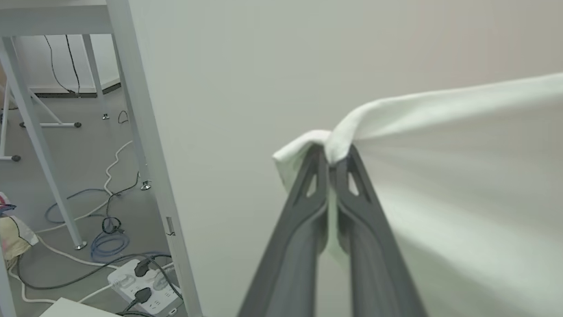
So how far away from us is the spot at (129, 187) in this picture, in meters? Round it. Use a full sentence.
The spot at (129, 187) is at a depth of 1.49 meters.
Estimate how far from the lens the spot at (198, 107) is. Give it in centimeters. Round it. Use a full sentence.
The spot at (198, 107) appears at a camera distance of 41 centimeters.
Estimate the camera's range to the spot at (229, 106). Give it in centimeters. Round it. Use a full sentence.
Seen from the camera, the spot at (229, 106) lies at a depth of 39 centimeters.
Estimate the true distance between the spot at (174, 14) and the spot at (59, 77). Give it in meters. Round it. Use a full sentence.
The direct distance between the spot at (174, 14) and the spot at (59, 77) works out to 2.49 meters.
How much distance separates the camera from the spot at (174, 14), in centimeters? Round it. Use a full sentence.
Relative to the camera, the spot at (174, 14) sits at a depth of 36 centimeters.
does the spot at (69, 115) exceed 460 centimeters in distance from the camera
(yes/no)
No
